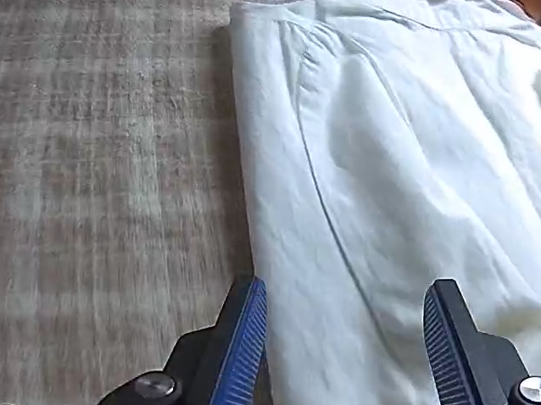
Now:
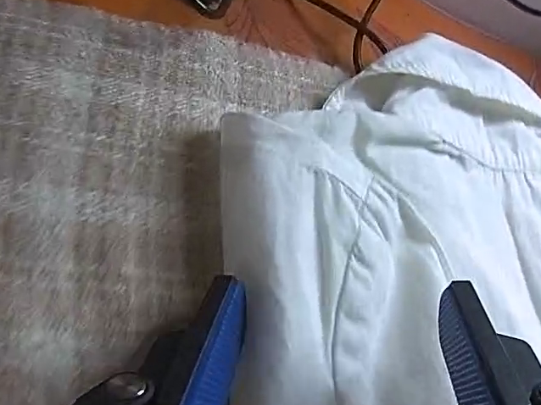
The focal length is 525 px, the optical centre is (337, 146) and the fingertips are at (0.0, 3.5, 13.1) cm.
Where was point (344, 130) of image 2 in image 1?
[308, 10]
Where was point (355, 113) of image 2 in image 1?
[314, 0]
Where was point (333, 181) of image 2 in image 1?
[290, 24]
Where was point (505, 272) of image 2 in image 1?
[454, 91]
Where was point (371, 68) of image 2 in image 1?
out of view
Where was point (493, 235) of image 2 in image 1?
[438, 66]
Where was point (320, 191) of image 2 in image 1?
[283, 32]
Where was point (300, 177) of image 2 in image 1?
[270, 27]
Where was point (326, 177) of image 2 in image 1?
[286, 22]
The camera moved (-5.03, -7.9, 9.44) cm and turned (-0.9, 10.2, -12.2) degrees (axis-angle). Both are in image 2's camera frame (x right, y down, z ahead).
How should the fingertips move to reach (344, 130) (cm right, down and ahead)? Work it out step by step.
Match in image 1: (308, 10)
Lens distortion: small
Corrected for the turn = (308, 10) rotated by (0.9, -10.2, 12.2) degrees = (244, -15)
Shift in y = -15 − 130 = -145 px
Pixels from centre = -15 − 146 = -161 px
Depth = (focal length × move down − pixels from centre × move ahead) / shift = (525 × (-7.9) − (-161) × 9.44) / (-145) = (-4147.5 − (-1519.84)) / (-145) = -2627.66 / (-145) = 18.1 cm
Right of the camera = (x − centre x) × depth / focal length = (344 − 337) × 18.1 / 525 = 0.2 cm
Down from the camera = (y − centre y) × depth / focal length = (130 − 146) × 18.1 / 525 = -0.6 cm
Offset = (right, down, depth) − fingertips = (0.2, -0.6, 18.1) − (0.0, 3.5, 13.1) = (0.2, -4.1, 5.0) cm
Would the fingertips close on that exact spot? no
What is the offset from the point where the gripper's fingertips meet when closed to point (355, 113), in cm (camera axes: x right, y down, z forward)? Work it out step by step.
Match in image 1: (314, 0)
Lens distortion: small
Corrected for the turn = (314, 0) rotated by (0.9, -10.2, 12.2) degrees = (252, -23)
Shift in y = -23 − 113 = -136 px
Pixels from centre = -23 − 146 = -169 px
Depth = (focal length × move down − pixels from centre × move ahead) / shift = (525 × (-7.9) − (-169) × 9.44) / (-136) = (-4147.5 − (-1595.36)) / (-136) = -2552.14 / (-136) = 18.8 cm
Right of the camera = (x − centre x) × depth / focal length = (355 − 337) × 18.8 / 525 = 0.6 cm
Down from the camera = (y − centre y) × depth / focal length = (113 − 146) × 18.8 / 525 = -1.2 cm
Offset = (right, down, depth) − fingertips = (0.6, -1.2, 18.8) − (0.0, 3.5, 13.1) = (0.6, -4.7, 5.7) cm
Would the fingertips close on that exact spot? no
